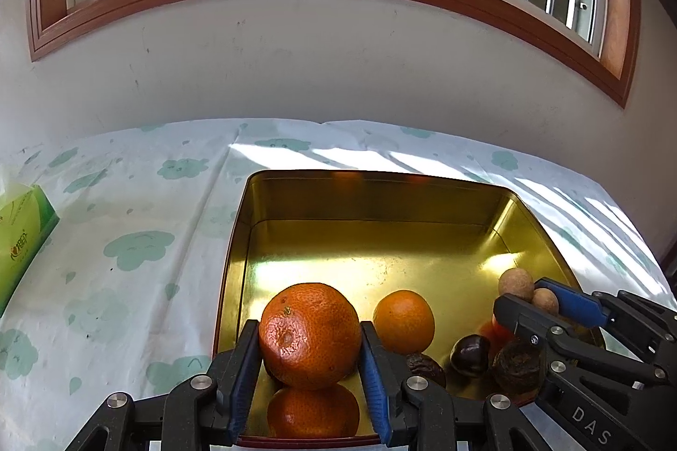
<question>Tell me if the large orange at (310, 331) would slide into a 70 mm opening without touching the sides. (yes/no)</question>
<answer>yes</answer>
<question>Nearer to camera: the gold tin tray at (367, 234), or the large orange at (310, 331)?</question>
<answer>the large orange</answer>
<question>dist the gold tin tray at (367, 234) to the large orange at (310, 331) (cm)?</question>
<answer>about 14.9 cm</answer>
